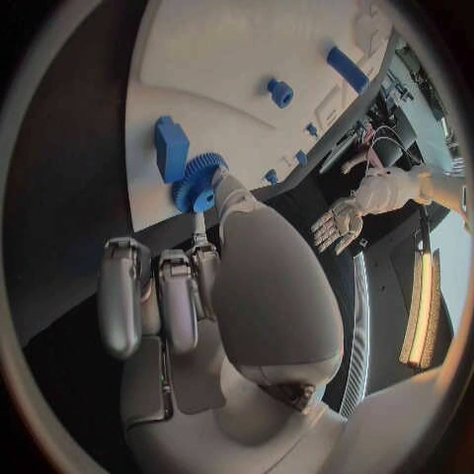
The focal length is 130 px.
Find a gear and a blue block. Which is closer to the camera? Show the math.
Gear: at (195, 193), depth ≈ 11.5 cm
Blue block: at (172, 143), depth ≈ 5.4 cm
Depths: 5.4 < 11.5
Closer: blue block
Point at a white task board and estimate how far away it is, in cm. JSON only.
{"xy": [224, 96], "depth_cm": 6.6}
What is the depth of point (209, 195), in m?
0.125
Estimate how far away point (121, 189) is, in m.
0.081
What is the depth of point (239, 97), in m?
0.072
